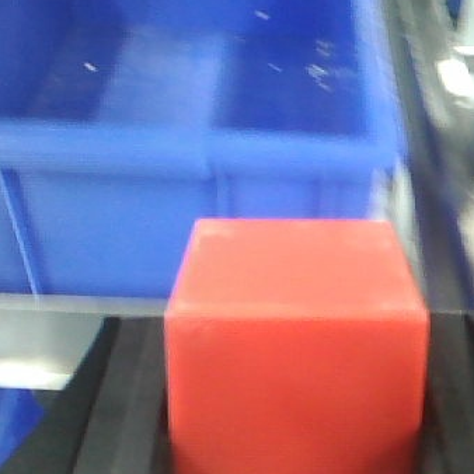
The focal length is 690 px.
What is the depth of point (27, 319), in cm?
51.2
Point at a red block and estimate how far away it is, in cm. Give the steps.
Pixel: (298, 317)
Edges: (168, 373), (424, 373)
Size in pixels = 424 - 168 = 256 px
Real size ≈ 3.2 cm
Distance = focal length · real size / size in pixels = 690 · 3.2 / 256 = 8.6 cm
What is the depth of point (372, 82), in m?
0.50
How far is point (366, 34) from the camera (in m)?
0.56
